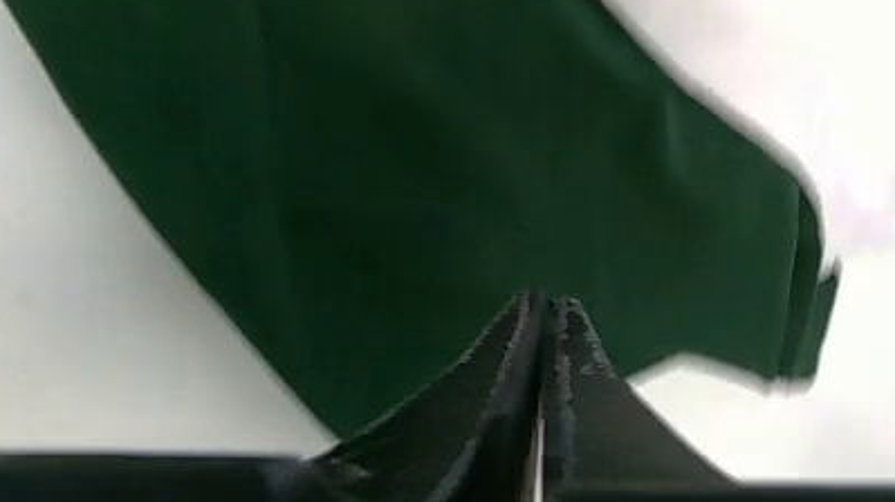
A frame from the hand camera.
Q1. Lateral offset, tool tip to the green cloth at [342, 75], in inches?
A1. left 2.1

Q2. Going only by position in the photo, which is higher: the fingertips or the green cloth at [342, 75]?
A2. the green cloth at [342, 75]

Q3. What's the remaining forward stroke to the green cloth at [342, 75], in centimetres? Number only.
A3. 8.1

